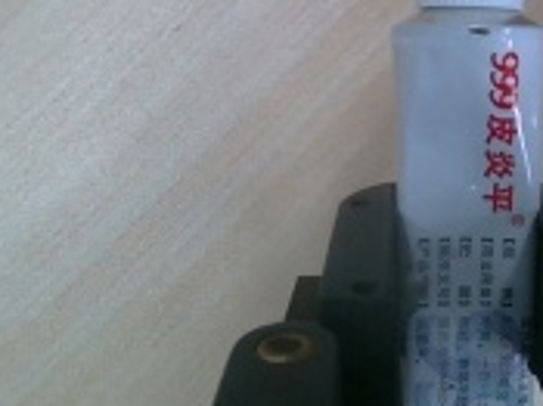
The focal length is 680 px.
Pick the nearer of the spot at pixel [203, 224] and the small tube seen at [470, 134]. small tube seen at [470, 134]
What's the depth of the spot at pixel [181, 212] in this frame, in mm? 146
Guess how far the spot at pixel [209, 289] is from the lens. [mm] 147
